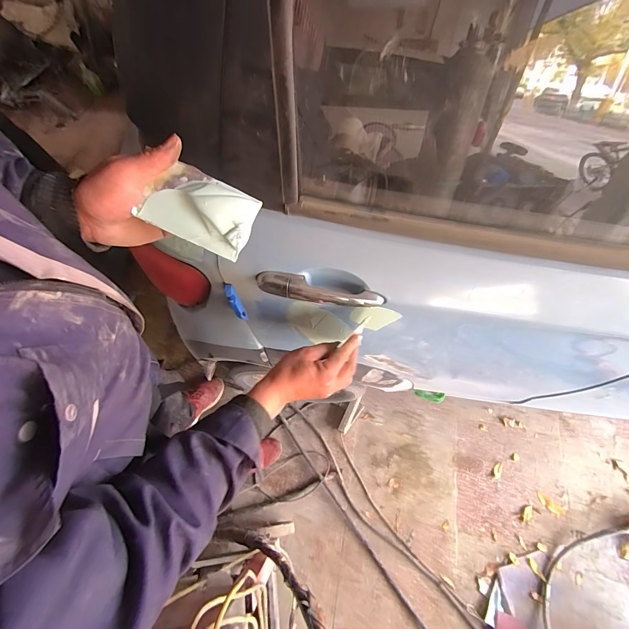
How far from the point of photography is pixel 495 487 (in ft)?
4.09

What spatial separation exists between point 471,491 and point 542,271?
3.617 feet

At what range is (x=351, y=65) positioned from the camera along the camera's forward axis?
1241 millimetres

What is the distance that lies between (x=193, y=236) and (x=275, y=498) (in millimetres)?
1186

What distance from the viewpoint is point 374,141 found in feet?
3.69

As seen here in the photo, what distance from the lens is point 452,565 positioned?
1156 mm

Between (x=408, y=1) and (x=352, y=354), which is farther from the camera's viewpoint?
(x=408, y=1)

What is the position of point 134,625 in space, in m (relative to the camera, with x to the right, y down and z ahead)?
(-0.154, 0.265, 0.279)

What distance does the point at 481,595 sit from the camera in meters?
1.11

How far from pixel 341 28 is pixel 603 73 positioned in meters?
1.48

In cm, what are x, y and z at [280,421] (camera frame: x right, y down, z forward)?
(-14.1, 44.7, 136.4)

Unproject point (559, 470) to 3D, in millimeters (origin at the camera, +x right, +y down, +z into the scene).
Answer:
(947, 604, 1265)

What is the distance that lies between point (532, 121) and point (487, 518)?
1.37 m

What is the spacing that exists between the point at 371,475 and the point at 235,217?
121.8cm

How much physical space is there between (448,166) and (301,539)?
1328 millimetres

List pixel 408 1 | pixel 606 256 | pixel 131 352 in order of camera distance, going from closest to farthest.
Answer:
1. pixel 131 352
2. pixel 606 256
3. pixel 408 1

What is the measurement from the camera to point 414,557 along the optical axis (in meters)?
1.16

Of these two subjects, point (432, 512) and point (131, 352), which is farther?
point (432, 512)

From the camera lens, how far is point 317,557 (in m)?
1.17

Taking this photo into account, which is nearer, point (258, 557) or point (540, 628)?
point (258, 557)

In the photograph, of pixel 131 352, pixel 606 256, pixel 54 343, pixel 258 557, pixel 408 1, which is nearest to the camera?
pixel 54 343

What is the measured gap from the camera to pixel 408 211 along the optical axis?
0.47 metres

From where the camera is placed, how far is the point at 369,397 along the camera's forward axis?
4.598ft
